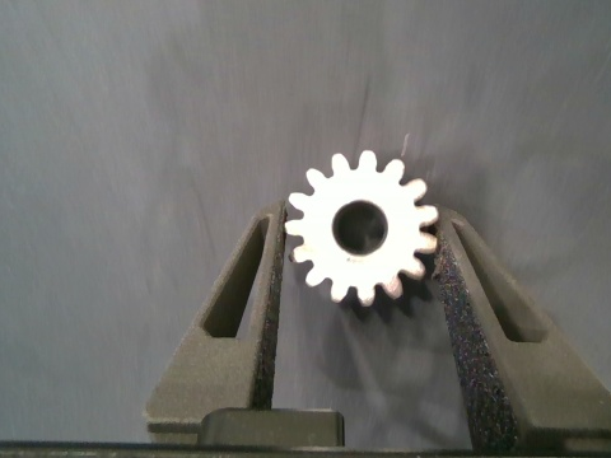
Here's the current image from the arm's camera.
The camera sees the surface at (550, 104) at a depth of 0.124m.
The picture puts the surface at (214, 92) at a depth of 0.141m.
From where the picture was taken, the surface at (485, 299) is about 0.086m away.
